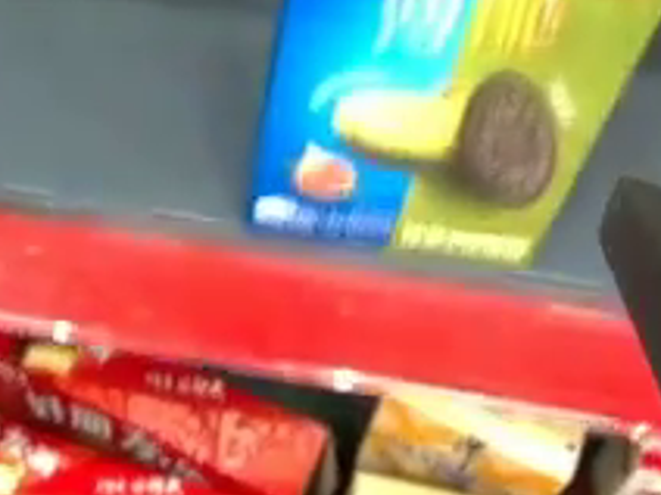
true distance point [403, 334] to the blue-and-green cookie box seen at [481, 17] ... 11.6 cm
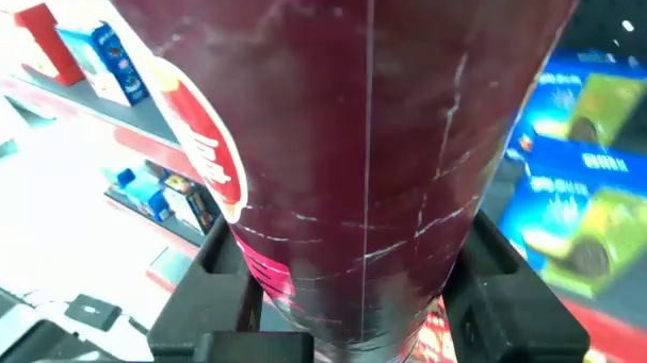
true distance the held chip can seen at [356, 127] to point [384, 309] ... 5.7 cm
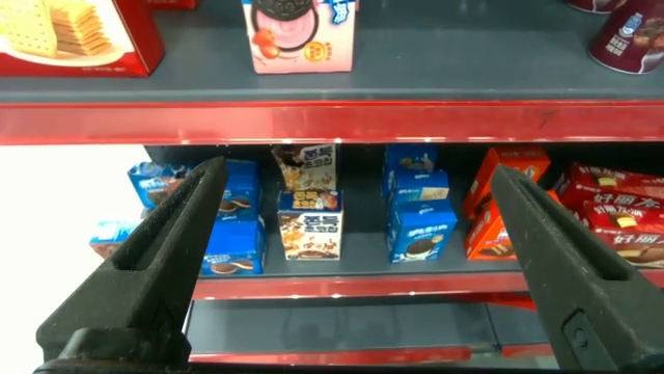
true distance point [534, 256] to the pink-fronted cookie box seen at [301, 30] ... 26.5 cm
